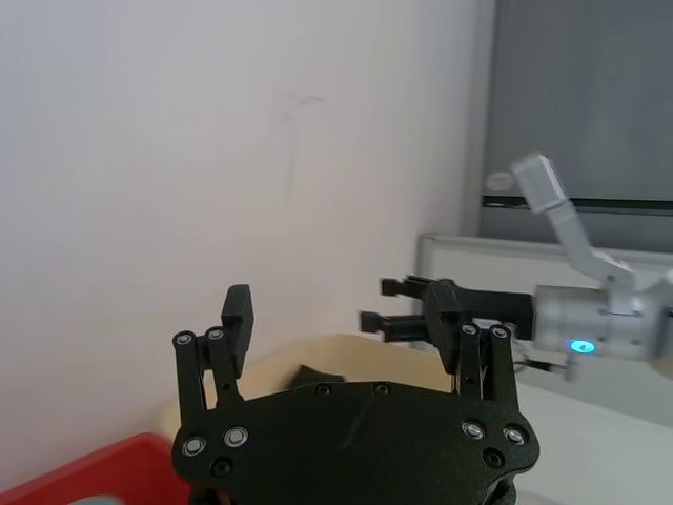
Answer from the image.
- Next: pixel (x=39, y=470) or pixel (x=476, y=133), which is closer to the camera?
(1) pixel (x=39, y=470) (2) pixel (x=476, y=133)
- (1)
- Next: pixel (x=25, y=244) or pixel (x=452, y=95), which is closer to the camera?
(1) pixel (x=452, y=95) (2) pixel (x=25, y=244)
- (2)
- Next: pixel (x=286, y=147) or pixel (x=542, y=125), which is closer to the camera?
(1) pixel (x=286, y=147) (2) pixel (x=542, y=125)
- (1)
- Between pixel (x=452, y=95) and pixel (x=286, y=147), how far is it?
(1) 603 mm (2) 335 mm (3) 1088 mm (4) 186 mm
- (1)
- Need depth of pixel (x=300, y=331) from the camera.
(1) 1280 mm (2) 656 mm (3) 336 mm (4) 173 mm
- (2)
